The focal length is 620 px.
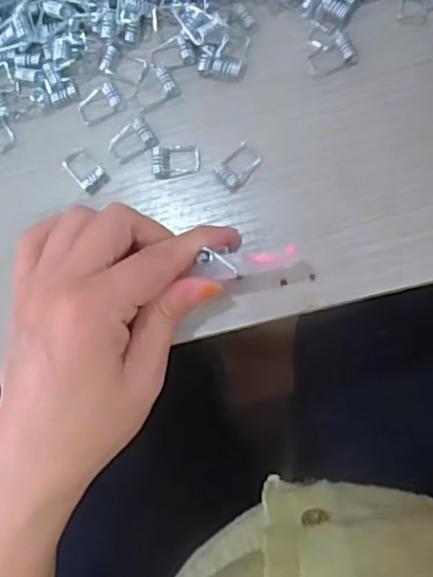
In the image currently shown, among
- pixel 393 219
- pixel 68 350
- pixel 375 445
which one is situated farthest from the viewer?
pixel 375 445

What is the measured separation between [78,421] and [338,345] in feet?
1.128

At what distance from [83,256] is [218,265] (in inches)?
2.34

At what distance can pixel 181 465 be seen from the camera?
53.2cm

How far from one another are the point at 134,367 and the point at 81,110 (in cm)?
13.7

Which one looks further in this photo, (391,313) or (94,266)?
(391,313)

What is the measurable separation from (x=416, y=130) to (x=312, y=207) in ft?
0.195

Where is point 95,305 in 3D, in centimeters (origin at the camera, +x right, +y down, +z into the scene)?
(-4.8, 0.7, 24.5)

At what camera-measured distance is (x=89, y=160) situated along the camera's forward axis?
1.006ft

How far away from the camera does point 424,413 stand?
52.5 cm

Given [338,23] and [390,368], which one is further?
[390,368]

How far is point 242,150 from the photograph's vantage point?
30.1 centimetres

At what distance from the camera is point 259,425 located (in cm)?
54.7

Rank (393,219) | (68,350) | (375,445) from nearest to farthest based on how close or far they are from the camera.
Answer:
(68,350) → (393,219) → (375,445)

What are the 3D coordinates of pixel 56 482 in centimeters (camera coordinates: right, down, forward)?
(-6.5, 7.8, 25.1)

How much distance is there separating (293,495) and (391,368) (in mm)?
190

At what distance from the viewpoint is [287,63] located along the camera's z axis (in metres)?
0.301

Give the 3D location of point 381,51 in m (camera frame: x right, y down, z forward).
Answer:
(0.079, -0.114, 0.297)

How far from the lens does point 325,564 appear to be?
30.2cm

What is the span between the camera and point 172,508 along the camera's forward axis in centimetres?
52.1

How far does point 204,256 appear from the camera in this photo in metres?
0.271

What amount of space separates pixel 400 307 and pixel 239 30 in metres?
0.312

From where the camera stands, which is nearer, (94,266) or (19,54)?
(94,266)
